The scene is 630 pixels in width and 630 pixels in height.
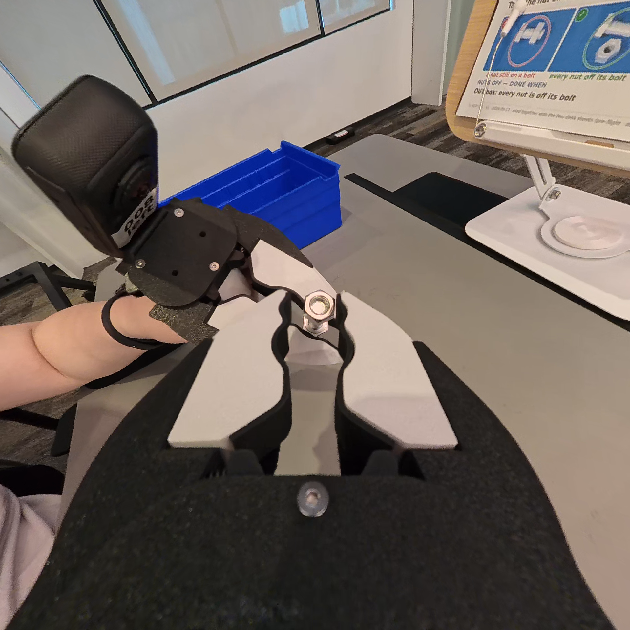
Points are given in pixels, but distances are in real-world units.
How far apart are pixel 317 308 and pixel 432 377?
0.248 feet

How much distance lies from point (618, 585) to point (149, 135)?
346 mm

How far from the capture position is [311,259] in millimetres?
433

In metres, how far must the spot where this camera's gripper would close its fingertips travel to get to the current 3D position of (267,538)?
0.110

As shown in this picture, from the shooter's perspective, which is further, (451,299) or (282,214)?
(282,214)

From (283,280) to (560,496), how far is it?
0.253m

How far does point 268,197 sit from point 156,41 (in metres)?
2.422

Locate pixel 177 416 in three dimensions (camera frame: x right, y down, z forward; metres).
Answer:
(-0.035, 0.026, 0.067)

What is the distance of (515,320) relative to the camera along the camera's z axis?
28.3cm

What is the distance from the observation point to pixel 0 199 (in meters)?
1.797

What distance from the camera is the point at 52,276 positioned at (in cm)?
137.0

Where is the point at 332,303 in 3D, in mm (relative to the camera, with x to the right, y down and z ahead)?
(9, -6, 140)

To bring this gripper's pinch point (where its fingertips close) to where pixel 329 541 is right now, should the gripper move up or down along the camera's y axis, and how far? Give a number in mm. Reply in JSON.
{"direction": "down", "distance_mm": 47}

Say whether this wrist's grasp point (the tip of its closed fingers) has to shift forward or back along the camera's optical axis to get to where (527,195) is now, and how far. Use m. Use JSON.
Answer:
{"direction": "forward", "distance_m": 0.250}

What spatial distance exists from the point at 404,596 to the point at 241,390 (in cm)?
5.3

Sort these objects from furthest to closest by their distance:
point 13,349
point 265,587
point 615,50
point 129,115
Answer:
point 13,349
point 615,50
point 129,115
point 265,587

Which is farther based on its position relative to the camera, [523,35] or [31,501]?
[31,501]

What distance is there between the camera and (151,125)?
0.326 feet

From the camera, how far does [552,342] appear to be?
0.850 ft

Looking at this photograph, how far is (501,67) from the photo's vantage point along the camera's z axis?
0.253 meters

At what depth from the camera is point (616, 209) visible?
0.334m

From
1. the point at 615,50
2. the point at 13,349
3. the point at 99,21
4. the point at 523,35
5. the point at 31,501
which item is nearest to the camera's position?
the point at 615,50

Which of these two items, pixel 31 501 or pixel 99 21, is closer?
pixel 31 501

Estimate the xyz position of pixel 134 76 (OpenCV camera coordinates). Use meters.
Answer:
(-1.331, -1.756, 1.944)

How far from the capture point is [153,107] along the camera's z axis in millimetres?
2078

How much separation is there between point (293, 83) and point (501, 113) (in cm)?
286.0

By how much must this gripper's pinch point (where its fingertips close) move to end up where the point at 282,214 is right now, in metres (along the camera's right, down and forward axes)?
(-0.047, -0.138, 0.245)
